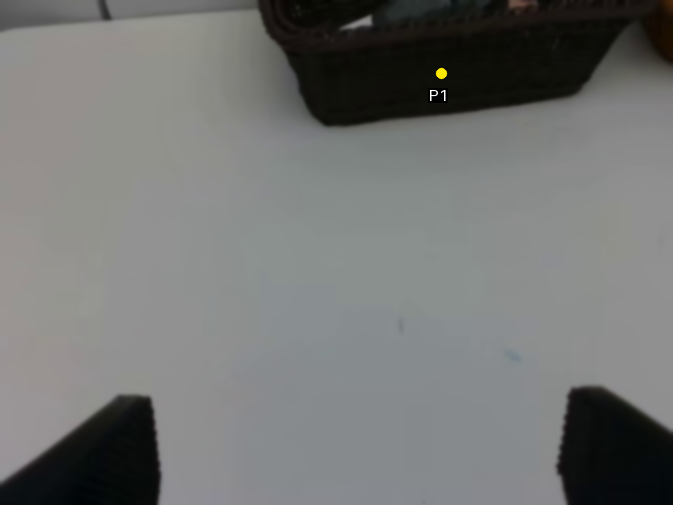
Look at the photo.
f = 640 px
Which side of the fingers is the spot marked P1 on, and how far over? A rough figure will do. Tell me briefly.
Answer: Close to 0.07 metres to the right.
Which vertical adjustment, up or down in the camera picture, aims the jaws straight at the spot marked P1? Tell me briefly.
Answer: Up in the wrist-cam view.
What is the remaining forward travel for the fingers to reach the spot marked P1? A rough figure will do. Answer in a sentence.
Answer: The spot marked P1 is 0.37 metres ahead.
